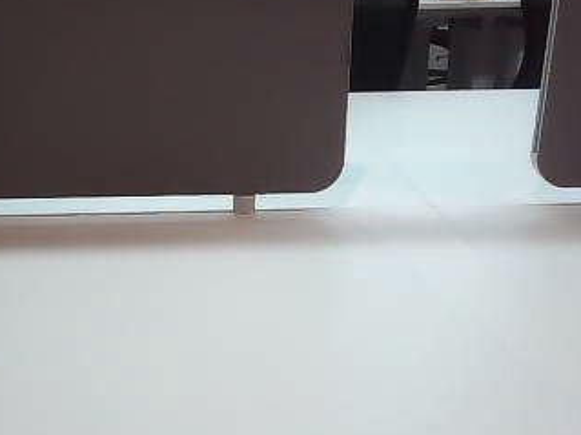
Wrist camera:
**Question:** For the log: distance between the surface at (234, 295) and the surface at (450, 30)? Give it in m.
**Answer:** roughly 4.396 metres

**Question:** Which one is more distant from the lens: the surface at (450, 30) or the surface at (263, 171)?
**Answer:** the surface at (450, 30)

**Question:** Guess how far the surface at (28, 146) is from the lens. Give it in m.
**Answer:** roughly 0.799 metres

